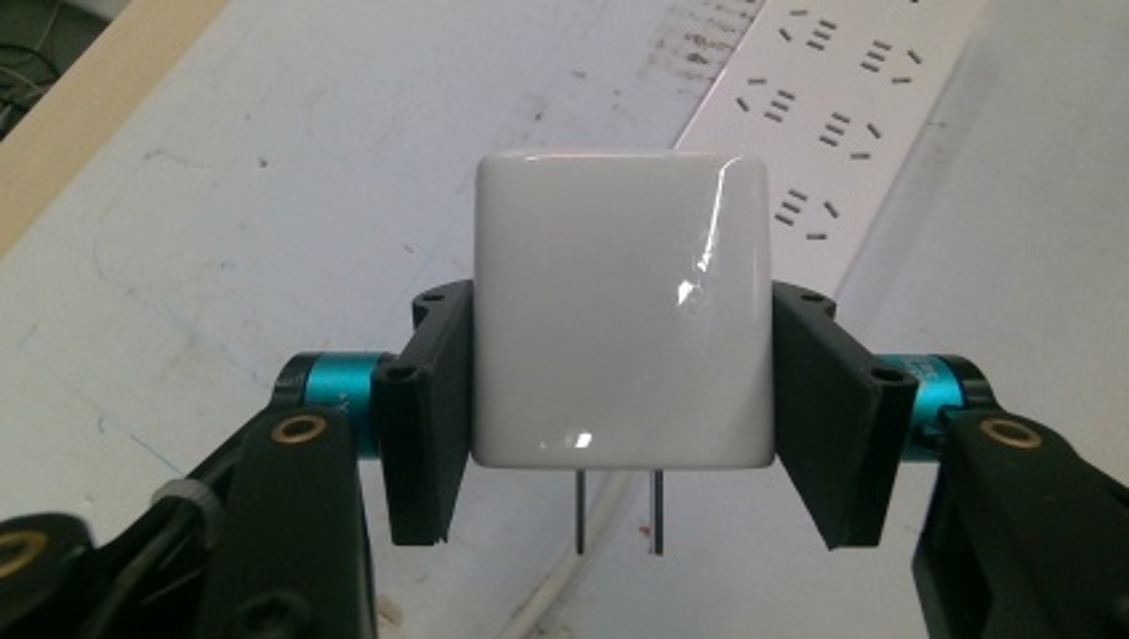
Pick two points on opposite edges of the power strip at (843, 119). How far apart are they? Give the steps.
True size ≈ 8.5 cm
Endpoints: (729, 59), (906, 153)
Apparent size = √((906 - 729)² + (153 - 59)²) = 200 px
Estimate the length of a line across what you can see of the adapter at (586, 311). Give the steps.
True size ≈ 4.8 cm
Endpoints: (475, 311), (770, 311)
Apparent size = 770 - 475 = 295 px
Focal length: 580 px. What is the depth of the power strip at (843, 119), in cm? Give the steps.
Depth = focal length × true size / apparent size = 580 × 8.5 / 200 = 24.6 cm
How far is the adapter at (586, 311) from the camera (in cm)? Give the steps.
Depth = focal length × true size / apparent size = 580 × 4.8 / 295 = 9.4 cm
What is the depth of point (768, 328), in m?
0.094
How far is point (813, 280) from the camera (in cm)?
22.4
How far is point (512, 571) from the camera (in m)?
0.232
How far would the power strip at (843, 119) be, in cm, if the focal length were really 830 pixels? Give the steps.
Depth = focal length × true size / apparent size = 830 × 8.5 / 200 = 35.3 cm
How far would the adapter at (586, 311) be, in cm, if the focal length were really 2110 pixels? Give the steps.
Depth = focal length × true size / apparent size = 2110 × 4.8 / 295 = 34.3 cm
